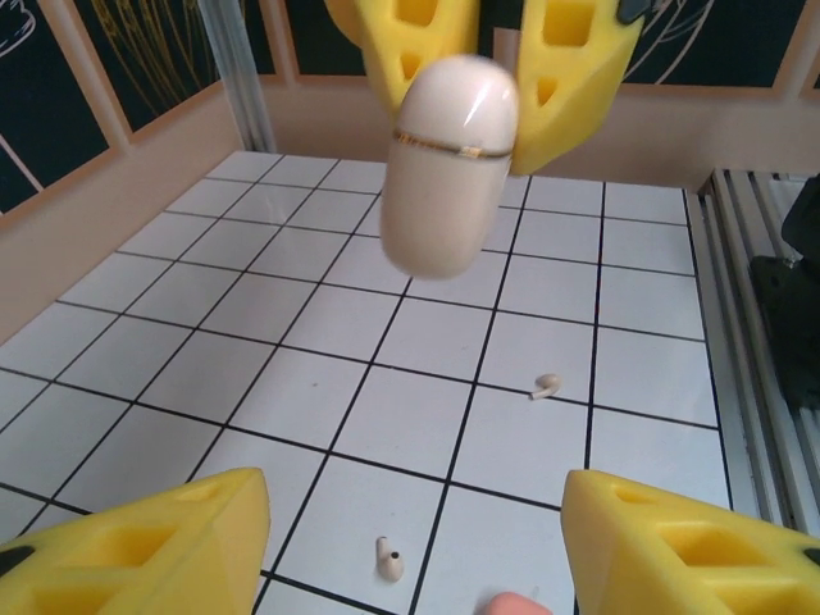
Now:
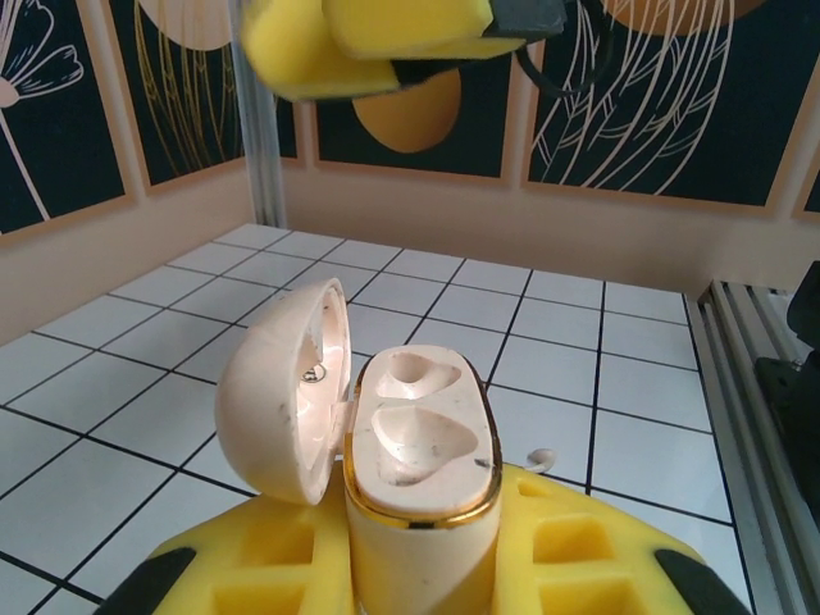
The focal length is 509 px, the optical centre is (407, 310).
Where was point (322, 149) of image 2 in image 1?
[300, 61]
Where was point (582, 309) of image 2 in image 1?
[582, 217]
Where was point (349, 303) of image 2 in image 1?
[352, 234]
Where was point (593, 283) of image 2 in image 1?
[593, 186]
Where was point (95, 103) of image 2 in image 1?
[56, 54]
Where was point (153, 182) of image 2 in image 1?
[134, 128]
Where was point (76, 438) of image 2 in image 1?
[127, 406]
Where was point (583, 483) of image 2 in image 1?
[586, 402]
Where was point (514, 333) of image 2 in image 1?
[516, 252]
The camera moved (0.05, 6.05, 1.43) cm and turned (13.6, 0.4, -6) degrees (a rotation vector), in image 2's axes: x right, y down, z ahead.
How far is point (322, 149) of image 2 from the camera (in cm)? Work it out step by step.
In image 1: (300, 61)
Lens distortion: small
Corrected for the turn = (300, 61) rotated by (-13.6, -0.4, 6) degrees = (324, 188)
Shift in y = 188 − 149 = 39 px
Pixels from centre = 188 − 310 = -122 px
Depth = (focal length × move down − pixels from centre × move ahead) / shift = (509 × 6.05 − (-122) × 1.43) / 39 = (3079.45 − (-174.46)) / 39 = 3253.91 / 39 = 83.4 cm
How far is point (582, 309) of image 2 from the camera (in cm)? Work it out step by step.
In image 1: (582, 217)
Lens distortion: small
Corrected for the turn = (582, 217) rotated by (-13.6, -0.4, 6) degrees = (579, 357)
Shift in y = 357 − 309 = 48 px
Pixels from centre = 357 − 310 = 47 px
Depth = (focal length × move down − pixels from centre × move ahead) / shift = (509 × 6.05 − 47 × 1.43) / 48 = (3079.45 − 67.21) / 48 = 3012.24 / 48 = 62.8 cm
